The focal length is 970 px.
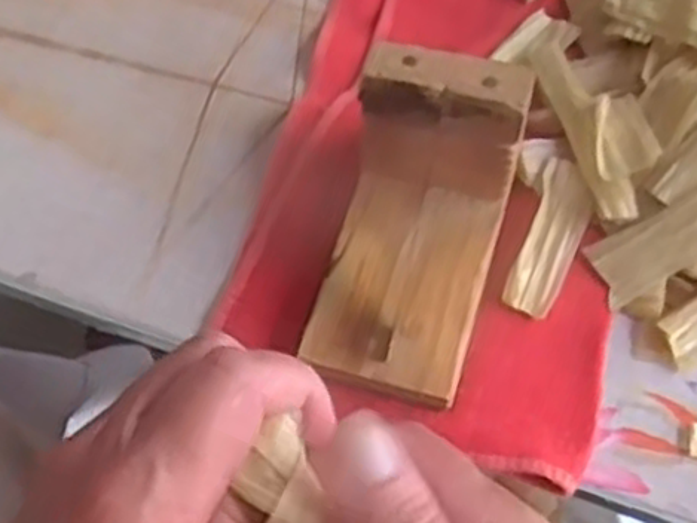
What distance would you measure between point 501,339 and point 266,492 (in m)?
0.170

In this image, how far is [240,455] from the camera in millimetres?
236

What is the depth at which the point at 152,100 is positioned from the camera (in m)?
0.453

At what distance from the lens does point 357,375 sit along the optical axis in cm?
36.5

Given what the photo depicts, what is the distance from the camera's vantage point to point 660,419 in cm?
37.0

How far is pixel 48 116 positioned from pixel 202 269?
116mm

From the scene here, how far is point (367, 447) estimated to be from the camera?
0.742 feet

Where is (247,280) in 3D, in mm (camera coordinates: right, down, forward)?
(-42, 8, 401)

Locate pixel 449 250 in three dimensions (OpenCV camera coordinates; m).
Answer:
(0.040, -0.004, 0.387)

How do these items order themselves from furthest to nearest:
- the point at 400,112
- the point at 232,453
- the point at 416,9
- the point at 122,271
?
the point at 416,9 > the point at 122,271 > the point at 400,112 > the point at 232,453

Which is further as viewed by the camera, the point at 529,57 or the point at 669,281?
the point at 529,57

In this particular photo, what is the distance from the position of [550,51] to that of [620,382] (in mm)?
152

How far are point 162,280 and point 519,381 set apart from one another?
15.2 cm

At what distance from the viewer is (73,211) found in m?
0.425

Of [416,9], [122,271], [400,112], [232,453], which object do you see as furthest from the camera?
[416,9]

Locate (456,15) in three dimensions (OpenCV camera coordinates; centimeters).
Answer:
(5.1, -11.5, 45.9)

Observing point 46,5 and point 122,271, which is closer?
point 122,271

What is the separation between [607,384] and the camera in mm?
379

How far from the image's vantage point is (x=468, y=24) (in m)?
0.456

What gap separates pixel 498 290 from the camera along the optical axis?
1.288 feet

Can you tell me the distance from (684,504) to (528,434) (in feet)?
0.200

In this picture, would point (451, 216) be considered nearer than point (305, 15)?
Yes

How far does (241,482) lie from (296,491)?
0.045 ft
